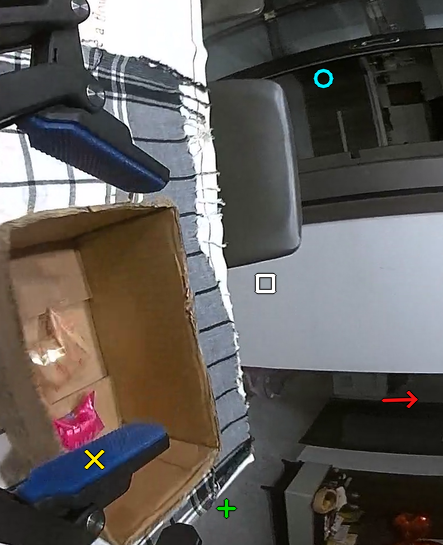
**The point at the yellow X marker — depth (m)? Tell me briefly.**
Around 0.08 meters.

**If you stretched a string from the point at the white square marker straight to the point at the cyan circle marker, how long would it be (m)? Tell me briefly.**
They're about 2.67 meters apart.

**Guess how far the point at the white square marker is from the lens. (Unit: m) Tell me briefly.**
That's 1.43 meters.

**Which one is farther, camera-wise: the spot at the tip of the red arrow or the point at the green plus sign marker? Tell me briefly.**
The spot at the tip of the red arrow is more distant.

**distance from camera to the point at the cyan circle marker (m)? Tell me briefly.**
I'd say 2.97 meters.

